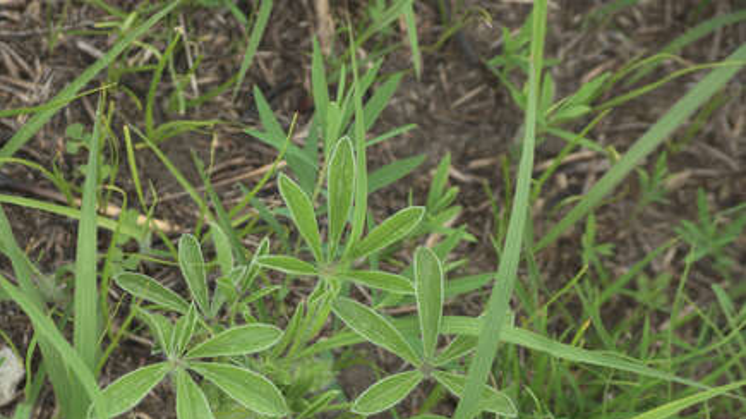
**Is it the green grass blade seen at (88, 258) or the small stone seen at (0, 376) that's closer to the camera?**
Going with the green grass blade.

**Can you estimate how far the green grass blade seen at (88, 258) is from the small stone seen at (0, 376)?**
I'd say 0.088 m.

